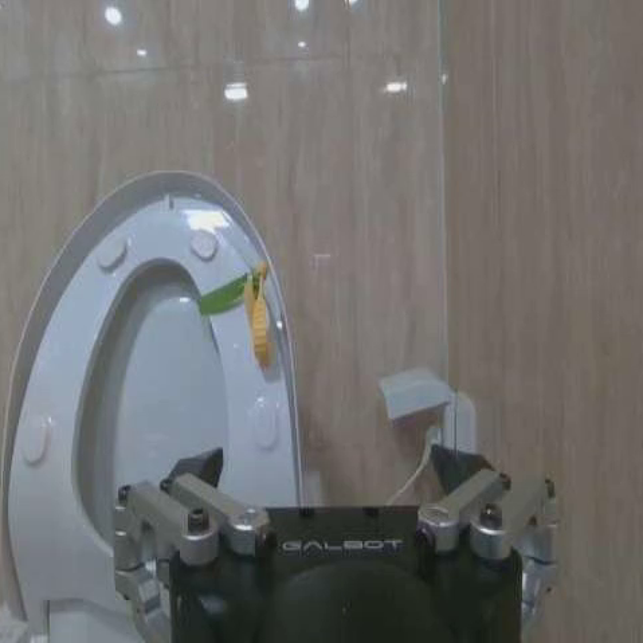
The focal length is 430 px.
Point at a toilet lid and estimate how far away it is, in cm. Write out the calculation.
Location: (140, 381)
Edges: (8, 401), (293, 380)
Size in pixels = sqrt((293 - 8)^2 + (401 - 380)^2) = 286 px
Actual size ≈ 38.2 cm
Distance = focal length * actual size / size in pixels = 430 * 38.2 / 286 = 57.4 cm
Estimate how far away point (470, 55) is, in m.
0.789
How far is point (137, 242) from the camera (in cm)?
62.2
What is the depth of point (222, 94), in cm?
88.5
